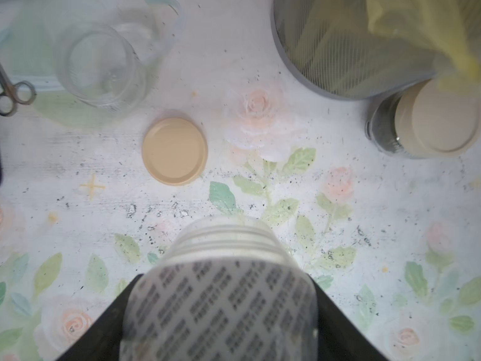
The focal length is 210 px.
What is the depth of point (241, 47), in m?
0.284
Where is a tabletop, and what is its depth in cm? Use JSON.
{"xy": [384, 214], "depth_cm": 28.8}
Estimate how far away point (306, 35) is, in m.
0.226
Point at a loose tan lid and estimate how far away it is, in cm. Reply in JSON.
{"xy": [174, 152], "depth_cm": 26.2}
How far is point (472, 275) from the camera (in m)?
0.292
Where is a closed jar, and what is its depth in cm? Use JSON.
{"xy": [435, 121], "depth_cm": 21.7}
